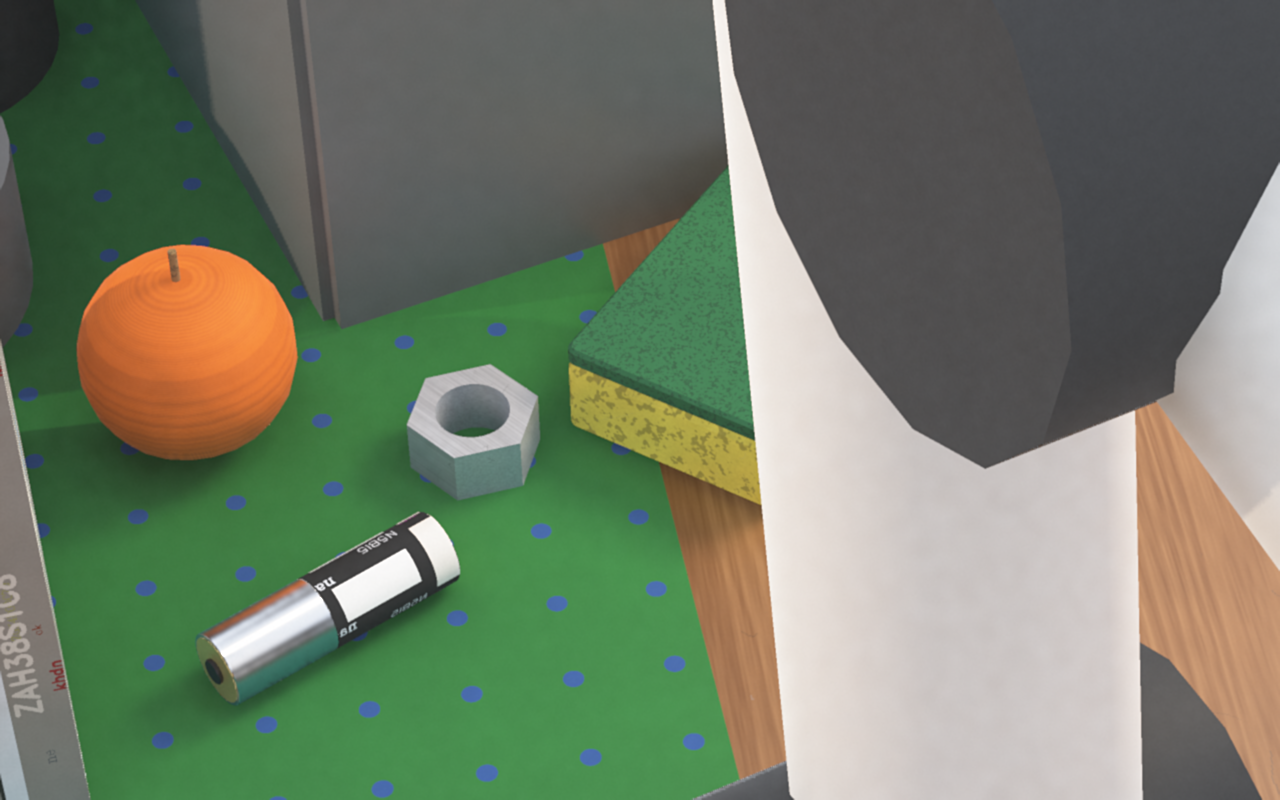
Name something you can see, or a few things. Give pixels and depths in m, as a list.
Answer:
- battery (327, 608): 0.932 m

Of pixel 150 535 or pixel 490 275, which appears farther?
pixel 490 275

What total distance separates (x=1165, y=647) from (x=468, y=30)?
0.821 ft

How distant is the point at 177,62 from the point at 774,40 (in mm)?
633

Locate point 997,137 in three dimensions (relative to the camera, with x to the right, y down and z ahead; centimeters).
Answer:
(4.4, -3.3, 44.6)

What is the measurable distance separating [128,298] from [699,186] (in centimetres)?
18.4

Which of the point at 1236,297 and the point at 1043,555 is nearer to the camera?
the point at 1236,297

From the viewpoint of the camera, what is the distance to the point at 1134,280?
1.465 ft

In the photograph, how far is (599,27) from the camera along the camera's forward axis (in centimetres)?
100.0

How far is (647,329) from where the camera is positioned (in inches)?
38.81

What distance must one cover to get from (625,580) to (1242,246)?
52.1 centimetres

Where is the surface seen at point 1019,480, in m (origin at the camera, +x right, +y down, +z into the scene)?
(0.068, 0.015, 0.649)

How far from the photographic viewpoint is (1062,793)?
27.48 inches

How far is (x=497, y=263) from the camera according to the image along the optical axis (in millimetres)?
1043

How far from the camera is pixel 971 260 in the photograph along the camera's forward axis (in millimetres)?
466

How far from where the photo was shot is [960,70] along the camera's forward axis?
1.473ft

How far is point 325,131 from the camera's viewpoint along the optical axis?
3.218ft

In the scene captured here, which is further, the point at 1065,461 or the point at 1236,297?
the point at 1065,461
